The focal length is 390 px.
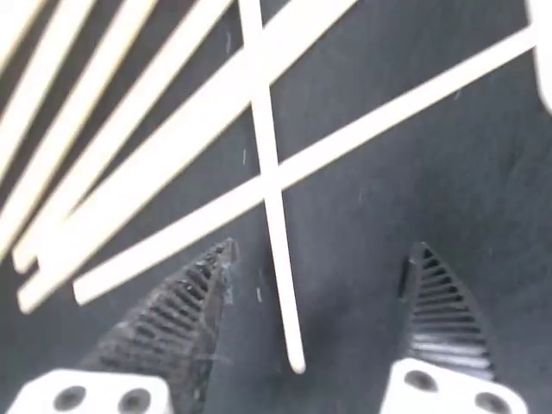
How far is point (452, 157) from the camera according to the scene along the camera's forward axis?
0.16 meters

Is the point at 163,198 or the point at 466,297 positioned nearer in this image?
the point at 466,297

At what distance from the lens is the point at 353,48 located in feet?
0.46

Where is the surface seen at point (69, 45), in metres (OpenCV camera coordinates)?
(-0.066, -0.051, 0.128)

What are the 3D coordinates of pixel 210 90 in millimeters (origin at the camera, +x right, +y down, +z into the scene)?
(-21, -38, 135)

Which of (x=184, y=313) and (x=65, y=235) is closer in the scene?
(x=184, y=313)

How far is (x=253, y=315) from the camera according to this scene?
0.520 feet

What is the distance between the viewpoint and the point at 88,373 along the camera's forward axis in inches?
3.01

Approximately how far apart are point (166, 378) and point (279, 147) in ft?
0.29

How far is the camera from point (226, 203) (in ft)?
0.48

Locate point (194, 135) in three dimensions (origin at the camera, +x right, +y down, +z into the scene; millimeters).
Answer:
(-27, -23, 138)

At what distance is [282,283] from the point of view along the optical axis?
15.7 centimetres

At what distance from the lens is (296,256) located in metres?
0.16

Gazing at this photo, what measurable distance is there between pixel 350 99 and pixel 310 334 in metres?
0.10

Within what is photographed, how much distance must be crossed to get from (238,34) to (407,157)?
0.08 meters

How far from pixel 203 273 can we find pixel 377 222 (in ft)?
0.26

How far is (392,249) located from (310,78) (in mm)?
76

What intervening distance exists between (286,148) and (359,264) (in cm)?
5.6

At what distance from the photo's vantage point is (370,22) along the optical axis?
140mm

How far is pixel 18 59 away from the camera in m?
0.13
